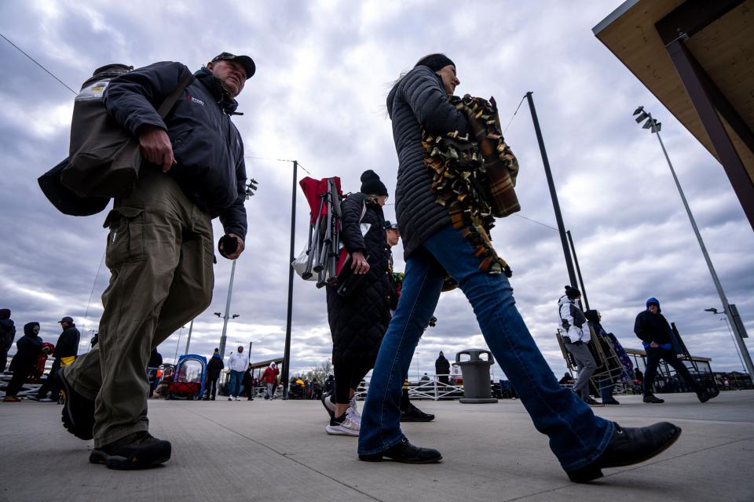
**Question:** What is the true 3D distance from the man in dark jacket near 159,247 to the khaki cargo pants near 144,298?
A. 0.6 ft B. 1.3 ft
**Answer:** A

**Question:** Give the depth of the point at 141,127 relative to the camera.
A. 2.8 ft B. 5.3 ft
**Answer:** B

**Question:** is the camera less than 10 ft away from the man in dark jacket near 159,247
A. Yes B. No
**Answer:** A

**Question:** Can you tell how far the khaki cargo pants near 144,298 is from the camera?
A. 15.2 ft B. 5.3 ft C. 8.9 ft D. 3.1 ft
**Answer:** B

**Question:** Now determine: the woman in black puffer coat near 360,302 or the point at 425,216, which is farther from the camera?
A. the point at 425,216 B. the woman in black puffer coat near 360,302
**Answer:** B

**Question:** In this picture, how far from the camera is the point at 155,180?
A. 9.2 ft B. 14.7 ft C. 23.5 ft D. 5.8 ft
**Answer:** D

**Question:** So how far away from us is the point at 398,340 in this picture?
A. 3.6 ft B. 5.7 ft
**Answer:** B

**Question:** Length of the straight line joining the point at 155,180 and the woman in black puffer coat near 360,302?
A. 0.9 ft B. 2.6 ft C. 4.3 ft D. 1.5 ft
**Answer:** C

